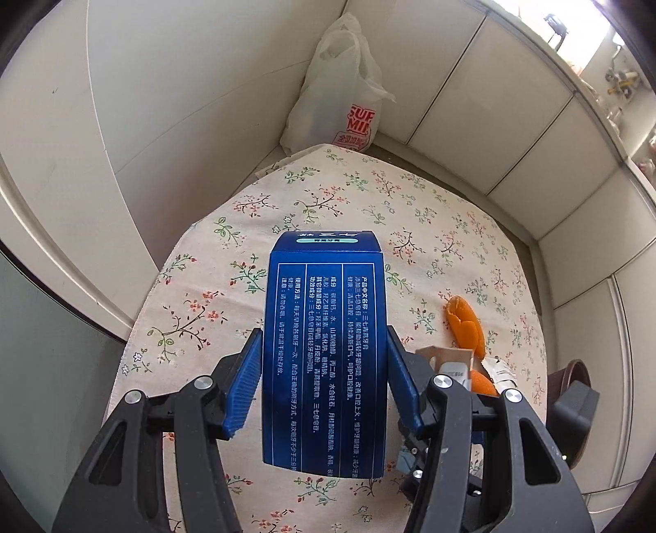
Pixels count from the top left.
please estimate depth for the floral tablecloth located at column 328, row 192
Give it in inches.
approx. 13.1 inches
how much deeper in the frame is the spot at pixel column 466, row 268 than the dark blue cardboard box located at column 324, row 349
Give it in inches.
approx. 9.3 inches
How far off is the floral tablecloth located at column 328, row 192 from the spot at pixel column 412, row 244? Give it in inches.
approx. 5.3 inches
